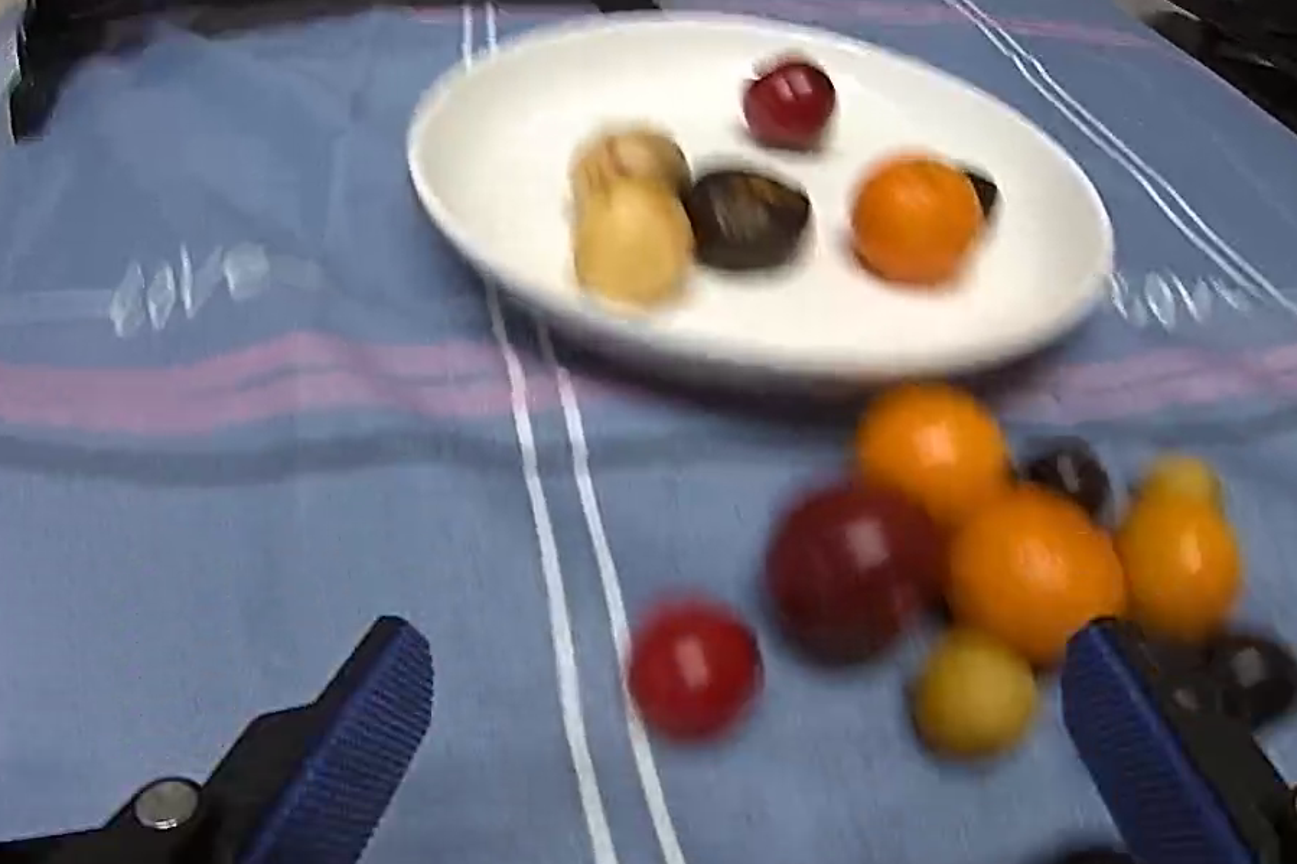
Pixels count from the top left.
**Question:** Determine the distance from the cloth @ (58, 452) to the white plate @ (498, 133).
(1) 40.0cm (2) 28.1cm (3) 19.8cm
**Answer:** (3) 19.8cm

**Question:** depth of the cloth @ (58, 452)
(1) 19.2cm (2) 5.5cm (3) 10.3cm
**Answer:** (1) 19.2cm

**Question:** Can I get the width of the red fruit @ (690, 674)?
**Answer:** 2.6cm

**Question:** Can you tell me which is farther away, the red fruit @ (690, 674) or the white plate?
(1) the red fruit (2) the white plate
**Answer:** (2) the white plate

